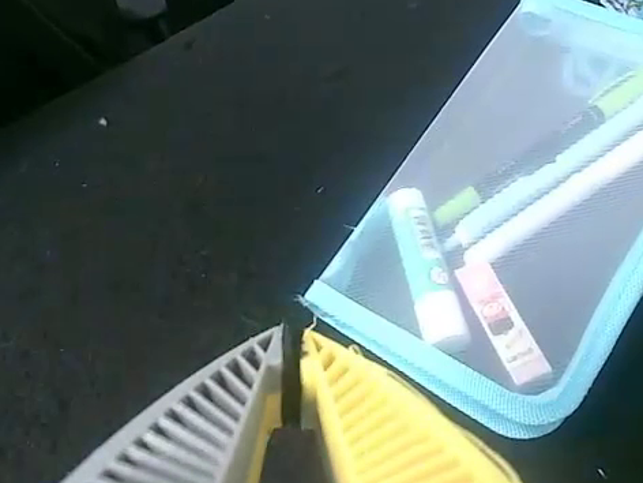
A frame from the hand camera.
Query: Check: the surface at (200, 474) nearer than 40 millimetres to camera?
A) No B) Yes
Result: A)
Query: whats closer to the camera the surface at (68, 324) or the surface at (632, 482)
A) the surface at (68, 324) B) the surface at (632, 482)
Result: B)
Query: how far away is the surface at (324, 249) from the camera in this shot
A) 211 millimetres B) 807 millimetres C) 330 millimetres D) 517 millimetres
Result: C)
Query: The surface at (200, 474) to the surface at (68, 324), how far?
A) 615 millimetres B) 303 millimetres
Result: B)
